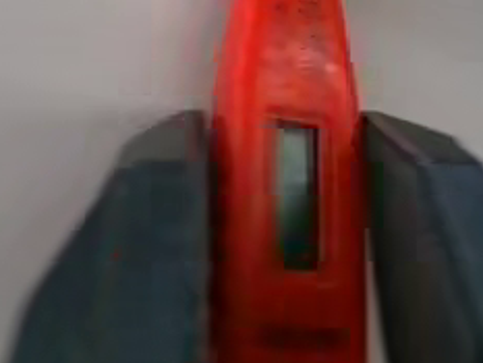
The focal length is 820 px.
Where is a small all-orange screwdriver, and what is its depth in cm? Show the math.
Position in the image: (285, 200)
Edge pixels: (212, 138), (357, 138)
Size in the image = 357 - 212 = 145 px
Real size ≈ 1.7 cm
Distance from the camera = focal length × real size / size in the image = 820 × 1.7 / 145 = 9.6 cm
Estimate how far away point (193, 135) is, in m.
0.09
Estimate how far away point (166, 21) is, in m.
0.10
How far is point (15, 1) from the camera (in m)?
0.10
